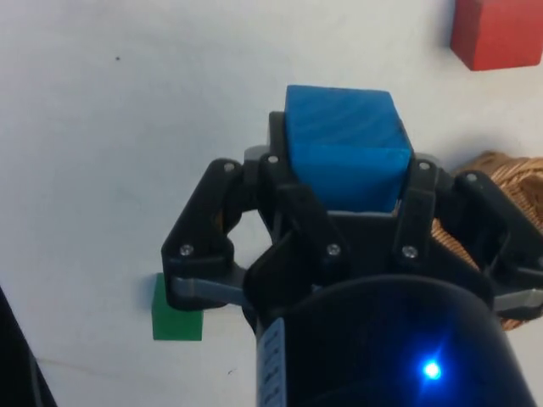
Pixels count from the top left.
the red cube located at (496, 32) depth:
14 inches
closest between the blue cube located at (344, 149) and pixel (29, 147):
the blue cube located at (344, 149)
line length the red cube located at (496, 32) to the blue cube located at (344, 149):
9 inches
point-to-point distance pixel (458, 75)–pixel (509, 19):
3 inches
